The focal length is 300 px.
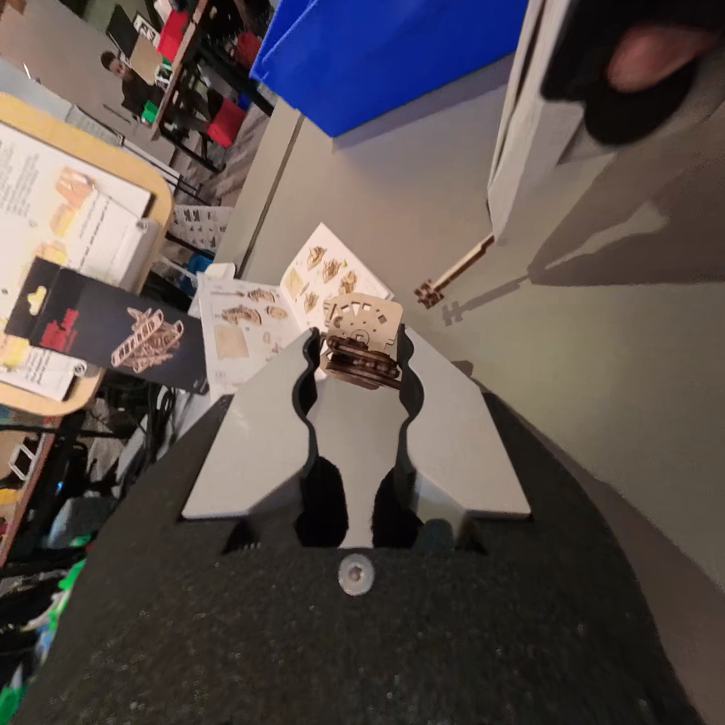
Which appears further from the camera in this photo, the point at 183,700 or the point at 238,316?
the point at 238,316

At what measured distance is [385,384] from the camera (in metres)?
0.13

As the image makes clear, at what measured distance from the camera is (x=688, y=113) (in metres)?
0.10

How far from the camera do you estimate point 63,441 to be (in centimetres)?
184.2

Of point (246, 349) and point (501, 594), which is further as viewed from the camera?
point (246, 349)

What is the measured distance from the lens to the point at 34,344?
32.6 centimetres

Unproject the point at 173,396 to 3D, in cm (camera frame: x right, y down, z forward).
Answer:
(-31.9, 5.7, 51.2)

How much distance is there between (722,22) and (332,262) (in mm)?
253

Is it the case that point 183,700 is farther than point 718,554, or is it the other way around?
point 718,554

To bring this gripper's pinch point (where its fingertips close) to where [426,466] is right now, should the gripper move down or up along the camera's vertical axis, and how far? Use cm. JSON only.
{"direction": "down", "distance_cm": 3.9}

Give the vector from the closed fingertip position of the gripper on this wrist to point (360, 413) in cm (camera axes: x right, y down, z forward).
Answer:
(-0.2, 5.2, 6.8)

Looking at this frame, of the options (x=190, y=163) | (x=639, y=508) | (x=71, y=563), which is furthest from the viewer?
(x=190, y=163)

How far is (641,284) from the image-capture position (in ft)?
0.43

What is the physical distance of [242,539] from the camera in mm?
61

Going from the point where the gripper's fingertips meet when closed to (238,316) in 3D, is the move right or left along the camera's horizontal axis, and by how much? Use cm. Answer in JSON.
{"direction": "left", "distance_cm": 11.4}

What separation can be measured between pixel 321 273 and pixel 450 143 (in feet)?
0.50

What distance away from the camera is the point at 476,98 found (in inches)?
9.06

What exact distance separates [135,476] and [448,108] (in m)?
0.65

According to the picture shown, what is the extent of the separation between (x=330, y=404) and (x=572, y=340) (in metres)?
0.17

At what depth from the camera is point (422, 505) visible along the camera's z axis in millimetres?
72

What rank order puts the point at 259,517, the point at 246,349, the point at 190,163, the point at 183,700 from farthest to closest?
the point at 190,163 > the point at 246,349 > the point at 259,517 > the point at 183,700

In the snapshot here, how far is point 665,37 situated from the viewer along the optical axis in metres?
0.08

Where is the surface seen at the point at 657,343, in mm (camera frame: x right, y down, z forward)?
(119, -8, 123)

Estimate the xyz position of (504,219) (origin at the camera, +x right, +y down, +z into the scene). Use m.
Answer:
(0.062, -0.063, 0.134)

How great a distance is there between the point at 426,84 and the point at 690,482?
1.079 ft

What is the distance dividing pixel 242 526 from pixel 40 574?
179.2 cm

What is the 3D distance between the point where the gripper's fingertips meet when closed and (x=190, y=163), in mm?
6355
